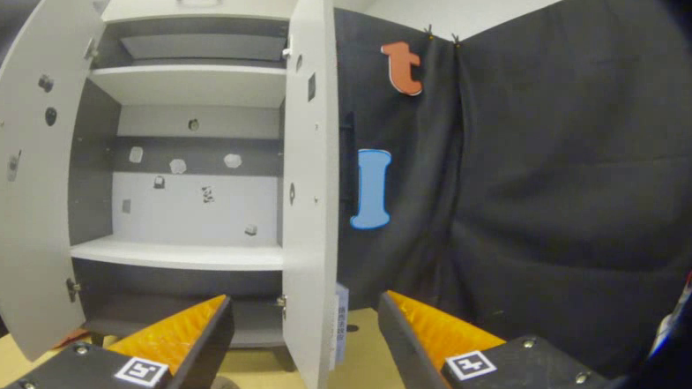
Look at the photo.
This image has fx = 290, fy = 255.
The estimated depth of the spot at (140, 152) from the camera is 63 centimetres.
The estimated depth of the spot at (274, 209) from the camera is 80 centimetres.
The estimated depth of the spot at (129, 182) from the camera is 63 centimetres.
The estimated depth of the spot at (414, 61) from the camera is 105 centimetres.
